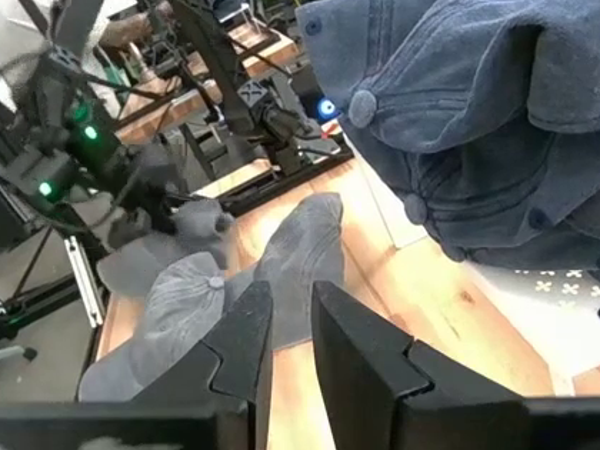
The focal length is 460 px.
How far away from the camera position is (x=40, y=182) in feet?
1.581

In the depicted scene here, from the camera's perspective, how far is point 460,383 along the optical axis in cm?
6.3

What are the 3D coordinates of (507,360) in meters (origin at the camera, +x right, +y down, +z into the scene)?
(0.166, 0.110, 0.387)

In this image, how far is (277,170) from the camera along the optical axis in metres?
0.808

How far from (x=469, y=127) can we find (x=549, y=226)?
0.178 ft

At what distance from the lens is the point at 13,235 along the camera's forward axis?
13.549 ft

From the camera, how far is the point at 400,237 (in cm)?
56.5

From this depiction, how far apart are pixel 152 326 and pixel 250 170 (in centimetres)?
46.5

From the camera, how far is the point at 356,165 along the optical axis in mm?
759

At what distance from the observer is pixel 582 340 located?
0.673ft

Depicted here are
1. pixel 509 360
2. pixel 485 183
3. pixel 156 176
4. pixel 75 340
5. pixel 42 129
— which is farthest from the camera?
pixel 75 340

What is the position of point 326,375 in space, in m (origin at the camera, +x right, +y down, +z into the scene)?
(0.005, 0.030, 0.092)

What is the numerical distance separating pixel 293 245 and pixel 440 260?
0.525ft

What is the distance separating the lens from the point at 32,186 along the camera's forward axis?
1.577ft

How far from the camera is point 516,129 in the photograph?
198 millimetres

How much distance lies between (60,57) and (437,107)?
0.455 meters

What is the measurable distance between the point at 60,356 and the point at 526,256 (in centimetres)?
276.6

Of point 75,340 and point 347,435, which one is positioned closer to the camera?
point 347,435

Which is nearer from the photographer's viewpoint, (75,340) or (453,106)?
(453,106)

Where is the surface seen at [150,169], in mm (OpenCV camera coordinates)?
(-191, -71, 573)

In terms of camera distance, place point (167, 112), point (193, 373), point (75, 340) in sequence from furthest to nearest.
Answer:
point (75, 340), point (167, 112), point (193, 373)

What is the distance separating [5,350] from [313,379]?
9.198 feet
